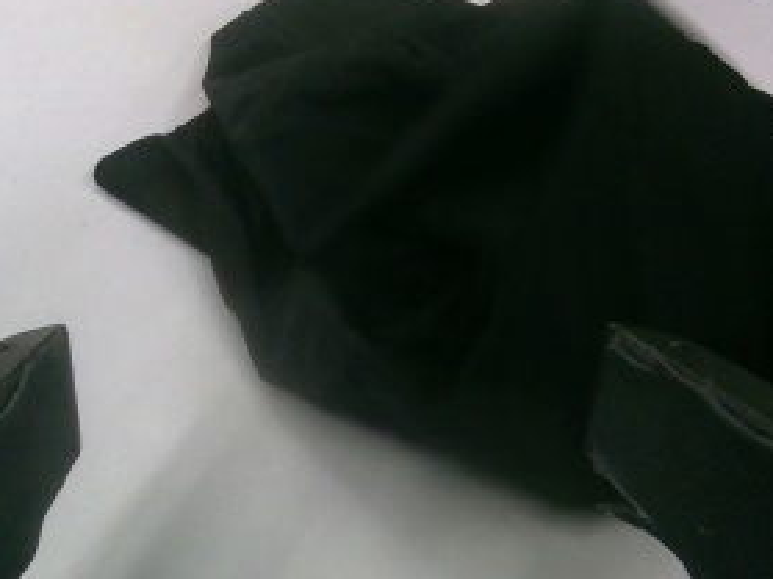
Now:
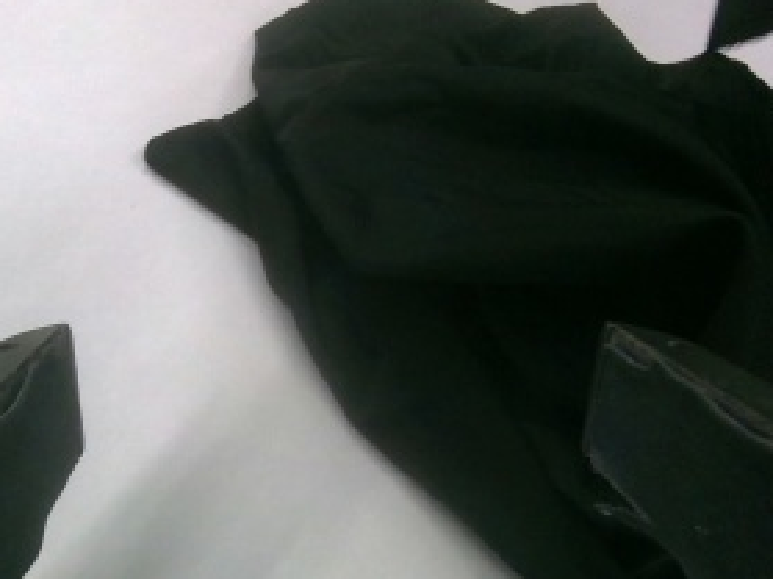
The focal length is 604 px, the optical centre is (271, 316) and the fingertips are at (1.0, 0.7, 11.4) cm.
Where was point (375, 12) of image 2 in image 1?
[328, 8]
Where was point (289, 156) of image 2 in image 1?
[243, 155]
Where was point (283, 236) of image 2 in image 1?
[233, 247]
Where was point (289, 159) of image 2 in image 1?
[243, 158]
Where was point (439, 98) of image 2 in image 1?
[389, 85]
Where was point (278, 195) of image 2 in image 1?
[231, 207]
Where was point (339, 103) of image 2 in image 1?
[292, 93]
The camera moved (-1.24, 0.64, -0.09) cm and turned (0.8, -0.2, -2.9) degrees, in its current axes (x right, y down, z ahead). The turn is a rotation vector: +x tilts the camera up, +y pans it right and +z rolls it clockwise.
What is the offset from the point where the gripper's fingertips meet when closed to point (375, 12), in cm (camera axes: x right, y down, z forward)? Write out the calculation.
Match in image 1: (328, 8)
Lens distortion: small
Without the rotation = (328, 8) rotated by (-0.8, 0.2, 2.9) degrees = (345, 22)
Disparity in x = 345 - 375 = -30 px
Pixels from centre = 345 - 271 = 74 px
Depth = (focal length * move right - pixels from centre * move ahead) / disparity = (604 * (-1.24) - 74 * (-0.09)) / (-30) = (-748.96 - (-6.66)) / (-30) = -742.3 / (-30) = 24.7 cm
Right of the camera = (x - centre x) * depth / focal length = (375 - 271) * 24.7 / 604 = 4.3 cm
Down from the camera = (y - centre y) * depth / focal length = (12 - 316) * 24.7 / 604 = -12.4 cm
From the fingertips = (right, down, depth) - fingertips = (4.3, -12.4, 24.7) - (1.0, 0.7, 11.4) = (3.3, -13.1, 13.3) cm
Would the fingertips close on that exact spot? no
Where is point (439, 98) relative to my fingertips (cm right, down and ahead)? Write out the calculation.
Match in image 1: (389, 85)
Lens distortion: small
Without the rotation = (389, 85) rotated by (-0.8, 0.2, 2.9) degrees = (402, 101)
Disparity in x = 402 - 439 = -37 px
Pixels from centre = 402 - 271 = 131 px
Depth = (focal length * move right - pixels from centre * move ahead) / disparity = (604 * (-1.24) - 131 * (-0.09)) / (-37) = (-748.96 - (-11.79)) / (-37) = -737.17 / (-37) = 19.9 cm
Right of the camera = (x - centre x) * depth / focal length = (439 - 271) * 19.9 / 604 = 5.5 cm
Down from the camera = (y - centre y) * depth / focal length = (98 - 316) * 19.9 / 604 = -7.2 cm
From the fingertips = (right, down, depth) - fingertips = (5.5, -7.2, 19.9) - (1.0, 0.7, 11.4) = (4.5, -7.9, 8.5) cm
Would the fingertips close on that exact spot? no
